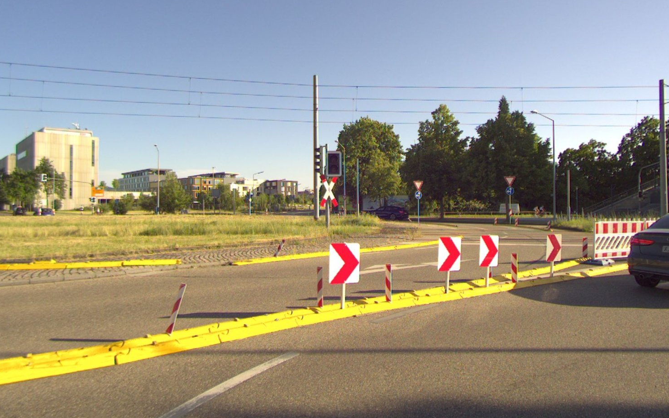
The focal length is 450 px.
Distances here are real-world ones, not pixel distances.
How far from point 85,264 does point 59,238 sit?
20.1ft

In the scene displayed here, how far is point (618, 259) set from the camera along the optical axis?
7.48m

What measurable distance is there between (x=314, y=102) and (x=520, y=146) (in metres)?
27.4

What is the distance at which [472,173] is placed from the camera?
4669 centimetres

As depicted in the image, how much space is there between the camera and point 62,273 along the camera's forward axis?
317 inches

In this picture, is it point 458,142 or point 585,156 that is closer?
point 458,142

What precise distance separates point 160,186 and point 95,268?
71071 mm

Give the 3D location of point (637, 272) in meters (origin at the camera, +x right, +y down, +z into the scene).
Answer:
(4.79, 0.96, 7.18)

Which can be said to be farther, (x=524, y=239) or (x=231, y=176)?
(x=231, y=176)

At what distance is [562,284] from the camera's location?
8.15 m

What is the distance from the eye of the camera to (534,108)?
41.7 metres

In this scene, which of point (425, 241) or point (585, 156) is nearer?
point (425, 241)

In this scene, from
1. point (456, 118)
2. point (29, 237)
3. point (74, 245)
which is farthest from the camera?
point (456, 118)

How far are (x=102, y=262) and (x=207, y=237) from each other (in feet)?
15.4

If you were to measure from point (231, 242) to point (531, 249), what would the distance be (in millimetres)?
8696

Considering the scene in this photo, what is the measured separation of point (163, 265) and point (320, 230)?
7.61 metres

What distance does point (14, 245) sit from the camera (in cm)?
1133

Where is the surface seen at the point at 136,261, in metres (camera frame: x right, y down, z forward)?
(-4.01, 1.02, 9.02)

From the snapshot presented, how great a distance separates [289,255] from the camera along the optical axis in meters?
11.0

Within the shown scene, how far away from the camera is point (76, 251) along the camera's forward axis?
32.6 feet

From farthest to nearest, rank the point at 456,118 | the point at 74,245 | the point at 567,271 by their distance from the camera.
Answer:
the point at 456,118
the point at 74,245
the point at 567,271

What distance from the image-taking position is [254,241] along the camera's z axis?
42.4ft

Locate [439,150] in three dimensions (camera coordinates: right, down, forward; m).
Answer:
(12.31, -6.56, 52.21)
